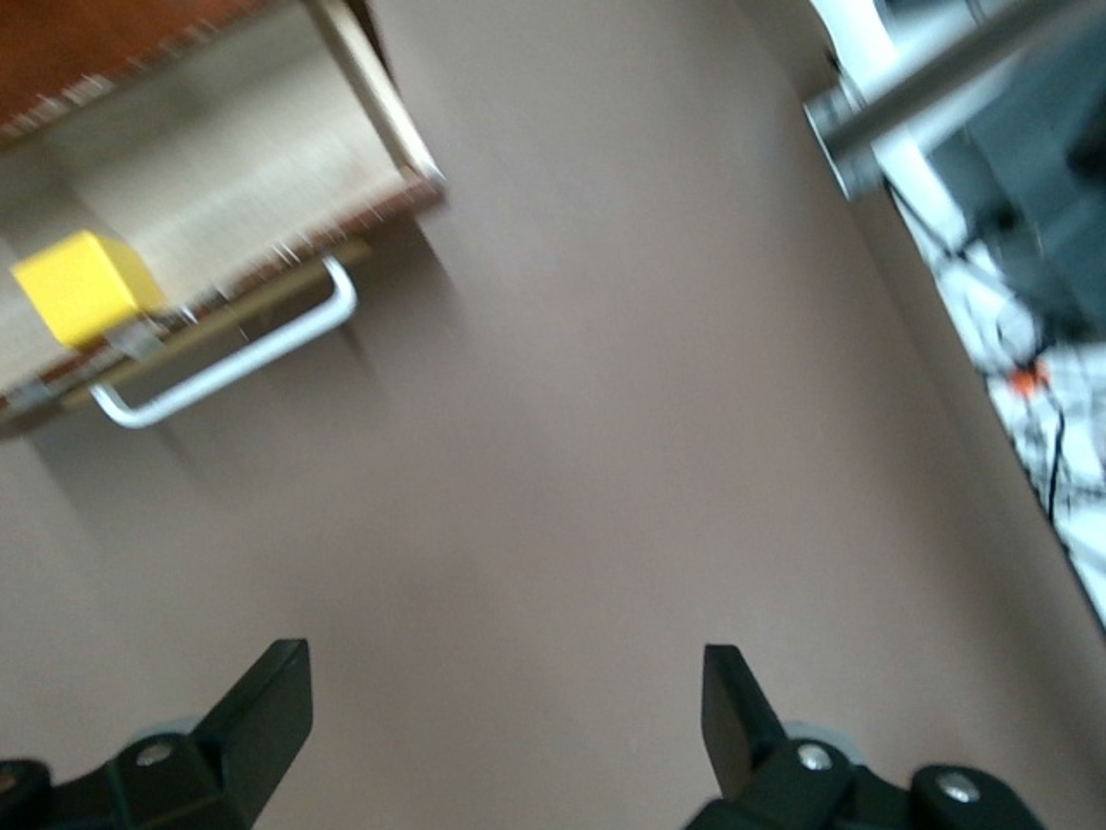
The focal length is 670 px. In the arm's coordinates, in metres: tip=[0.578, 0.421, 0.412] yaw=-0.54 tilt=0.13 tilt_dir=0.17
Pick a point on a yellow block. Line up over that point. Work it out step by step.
Yellow block: pixel (87, 284)
Spot straight below the gripper: (493, 472)
Gap right in the picture ≈ -0.228 m
Gap up in the picture ≈ 0.131 m
Picture right, in the arm's axes = (cos(yaw), sin(yaw)) = (cos(-0.54), sin(-0.54)) = (0.858, -0.514)
Picture up, in the arm's axes = (-sin(yaw), cos(yaw)) = (0.514, 0.858)
Move = gap right * picture right + gap up * picture up = -0.228 * (0.858, -0.514) + 0.131 * (0.514, 0.858) = (-0.128, 0.230) m
New position = tip + move = (0.578, 0.421) + (-0.128, 0.230) = (0.450, 0.651) m
Length of the move = sqrt((-0.128)^2 + 0.230^2) = 0.263 m
Lined up to begin with (within 0.02 m)? 0.263 >= 0.02, so no
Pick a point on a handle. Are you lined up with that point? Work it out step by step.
Handle: pixel (329, 315)
Spot straight below the gripper: (493, 472)
Gap right in the picture ≈ -0.102 m
Gap up in the picture ≈ 0.117 m
Picture right, in the arm's axes = (cos(yaw), sin(yaw)) = (cos(-0.54), sin(-0.54)) = (0.858, -0.514)
Picture up, in the arm's axes = (-sin(yaw), cos(yaw)) = (0.514, 0.858)
Move = gap right * picture right + gap up * picture up = -0.102 * (0.858, -0.514) + 0.117 * (0.514, 0.858) = (-0.027, 0.153) m
New position = tip + move = (0.578, 0.421) + (-0.027, 0.153) = (0.551, 0.574) m
Length of the move = sqrt((-0.027)^2 + 0.153^2) = 0.155 m
Lined up (within 0.02 m)? 0.155 >= 0.02, so no
